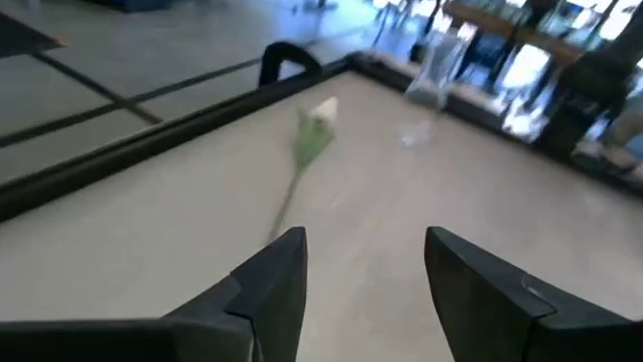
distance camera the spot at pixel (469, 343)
7.8 centimeters
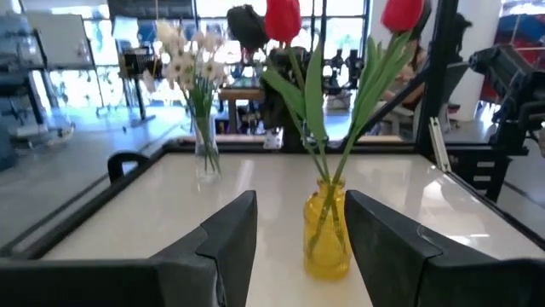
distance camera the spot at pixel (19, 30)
336.3 centimeters
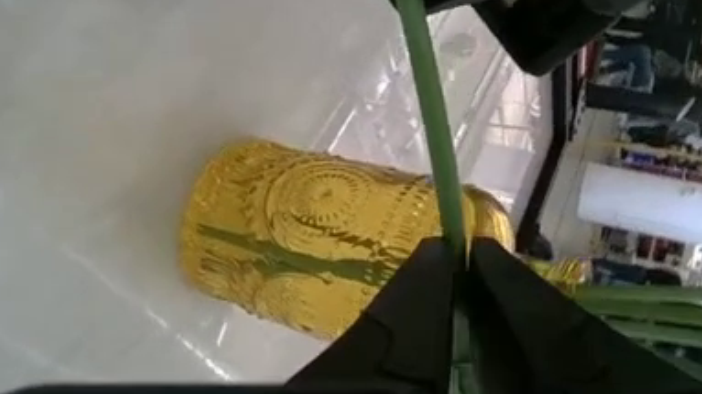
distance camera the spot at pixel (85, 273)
17.9 centimeters
